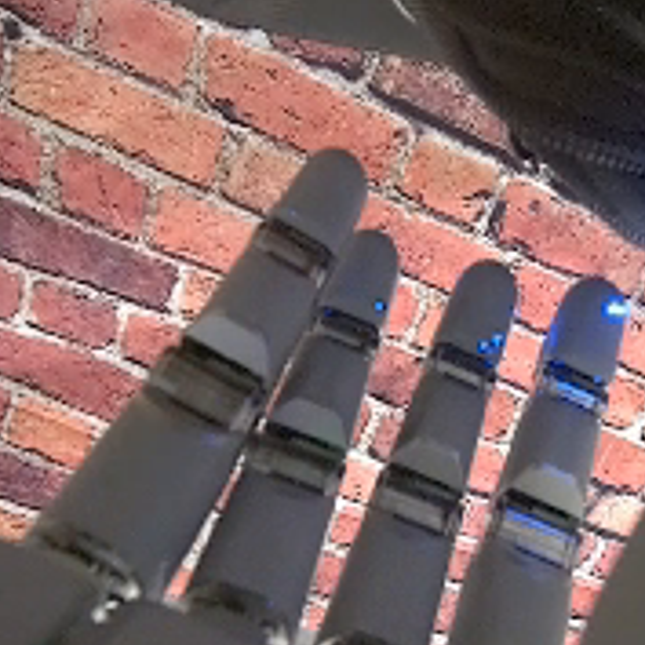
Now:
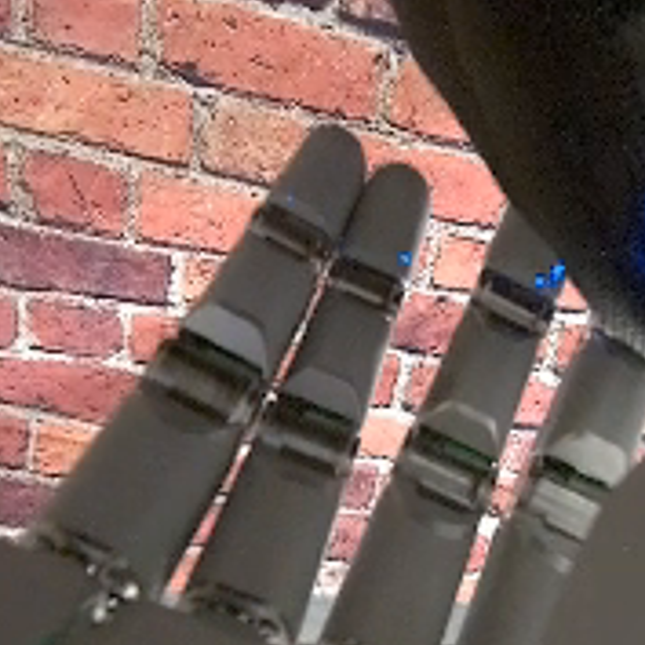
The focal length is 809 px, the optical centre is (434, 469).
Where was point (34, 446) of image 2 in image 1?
[11, 417]
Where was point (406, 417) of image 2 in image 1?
[373, 462]
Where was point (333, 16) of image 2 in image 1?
[364, 88]
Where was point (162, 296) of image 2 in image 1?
[161, 303]
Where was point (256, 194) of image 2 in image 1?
[264, 223]
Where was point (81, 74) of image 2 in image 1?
[128, 89]
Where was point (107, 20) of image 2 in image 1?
[161, 47]
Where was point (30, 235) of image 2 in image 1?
[51, 221]
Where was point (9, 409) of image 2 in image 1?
out of view
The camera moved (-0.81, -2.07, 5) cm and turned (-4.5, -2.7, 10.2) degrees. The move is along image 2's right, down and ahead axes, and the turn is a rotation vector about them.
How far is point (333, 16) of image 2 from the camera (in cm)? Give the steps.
Match in image 1: (364, 88)
Lens distortion: small, but non-square pixels can throw off triangulation
Depth ≈ 67.8 cm
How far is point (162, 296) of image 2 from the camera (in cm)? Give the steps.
Match in image 1: (161, 303)
Lens distortion: small, but non-square pixels can throw off triangulation
Depth ≈ 79.4 cm
